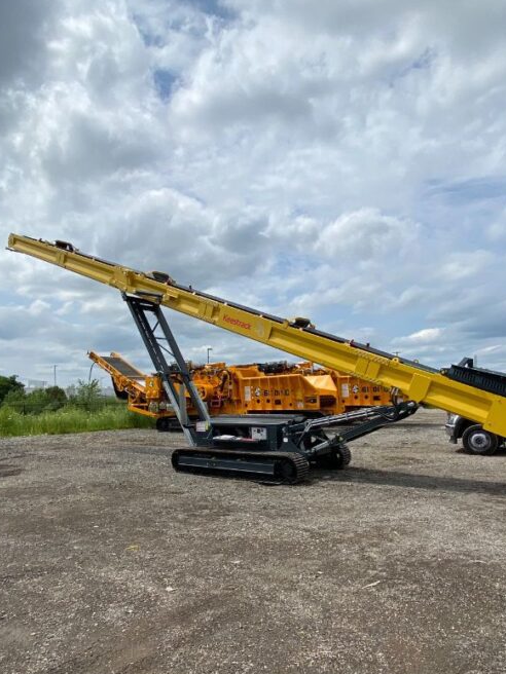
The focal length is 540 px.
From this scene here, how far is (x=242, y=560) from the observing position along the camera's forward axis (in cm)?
488

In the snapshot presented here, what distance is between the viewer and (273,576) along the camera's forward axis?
445 cm

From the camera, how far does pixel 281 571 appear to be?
4570mm

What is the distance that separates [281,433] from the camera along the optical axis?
912 cm

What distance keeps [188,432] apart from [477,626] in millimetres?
7289

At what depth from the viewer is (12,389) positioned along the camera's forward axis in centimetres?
3120

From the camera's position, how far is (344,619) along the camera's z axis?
360 cm

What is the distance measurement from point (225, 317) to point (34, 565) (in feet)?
19.6

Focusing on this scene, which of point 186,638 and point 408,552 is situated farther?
point 408,552

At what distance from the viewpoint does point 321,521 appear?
20.6 ft

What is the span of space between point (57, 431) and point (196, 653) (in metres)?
16.3

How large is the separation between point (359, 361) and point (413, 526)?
10.8ft

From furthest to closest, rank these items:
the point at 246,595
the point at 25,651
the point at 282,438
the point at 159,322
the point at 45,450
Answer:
the point at 45,450 → the point at 159,322 → the point at 282,438 → the point at 246,595 → the point at 25,651

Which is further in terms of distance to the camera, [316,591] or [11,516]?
[11,516]

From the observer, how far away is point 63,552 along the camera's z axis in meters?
5.20

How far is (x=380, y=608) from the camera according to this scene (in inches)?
148

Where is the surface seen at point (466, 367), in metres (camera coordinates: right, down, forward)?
(3.17, 0.48, 8.02)

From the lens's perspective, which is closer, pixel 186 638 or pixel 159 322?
pixel 186 638

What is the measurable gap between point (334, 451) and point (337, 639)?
21.4ft

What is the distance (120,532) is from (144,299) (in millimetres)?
5903

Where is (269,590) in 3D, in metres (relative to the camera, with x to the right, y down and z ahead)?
(0.14, 2.05, 4.14)

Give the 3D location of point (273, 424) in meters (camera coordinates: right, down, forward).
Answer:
(0.35, 1.54, 9.17)

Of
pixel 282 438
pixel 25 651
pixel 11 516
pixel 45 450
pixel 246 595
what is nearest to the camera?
pixel 25 651
